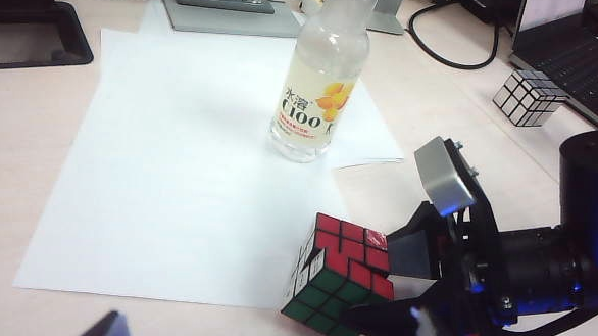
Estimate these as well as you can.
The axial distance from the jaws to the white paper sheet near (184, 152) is 296 mm.
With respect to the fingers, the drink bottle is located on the right.
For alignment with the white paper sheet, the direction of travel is left.
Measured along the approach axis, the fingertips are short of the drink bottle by 306 mm.
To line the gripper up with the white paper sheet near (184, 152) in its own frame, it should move 113 mm to the left and 142 mm down.
